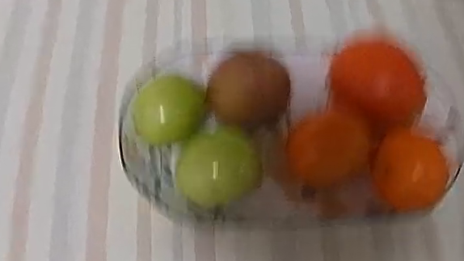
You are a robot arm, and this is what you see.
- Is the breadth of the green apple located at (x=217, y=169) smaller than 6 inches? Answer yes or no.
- Yes.
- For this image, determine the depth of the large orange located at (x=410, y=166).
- ~12.6 inches.
